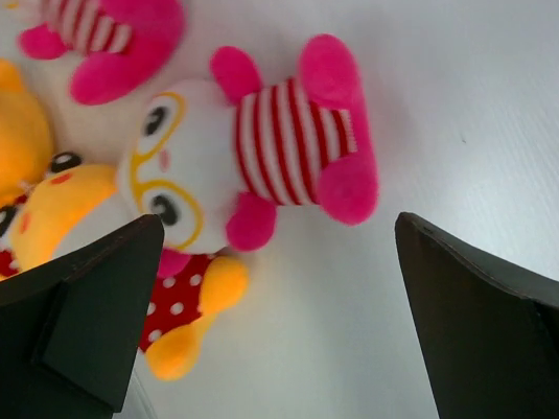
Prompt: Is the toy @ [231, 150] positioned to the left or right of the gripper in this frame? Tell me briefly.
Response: To line up with the toy @ [231, 150], the gripper must shift left.

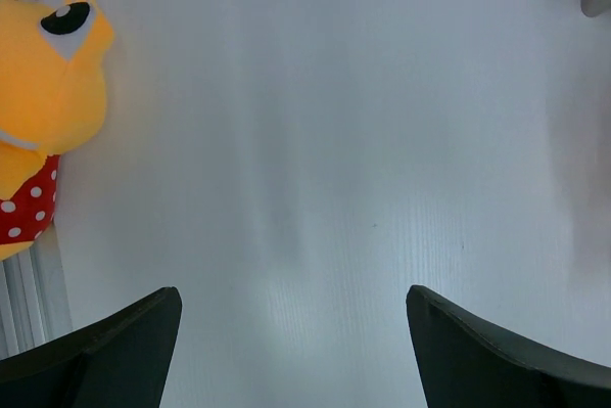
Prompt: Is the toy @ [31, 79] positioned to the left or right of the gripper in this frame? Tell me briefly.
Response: To line up with the toy @ [31, 79], the gripper must shift left.

